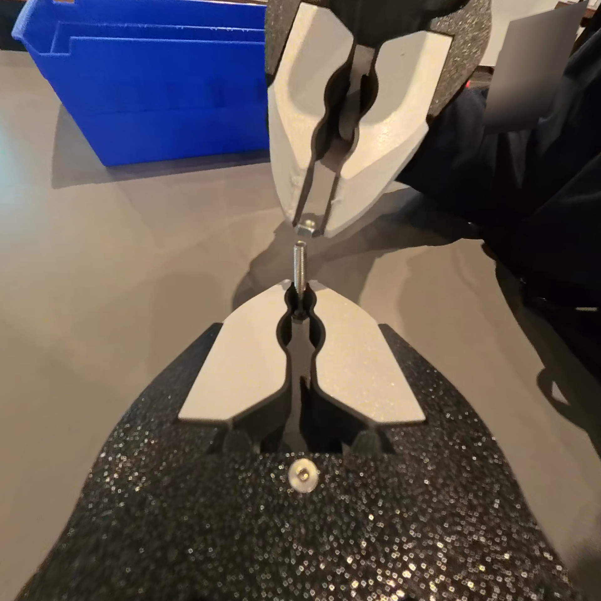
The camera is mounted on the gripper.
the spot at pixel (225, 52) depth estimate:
9.2 inches
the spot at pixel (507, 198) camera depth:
9.4 inches
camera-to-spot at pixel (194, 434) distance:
2.4 inches
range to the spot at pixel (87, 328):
6.7 inches
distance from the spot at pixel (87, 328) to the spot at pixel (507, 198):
14.3 inches
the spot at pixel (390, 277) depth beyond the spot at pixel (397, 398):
6.1 inches
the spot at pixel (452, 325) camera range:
7.9 inches
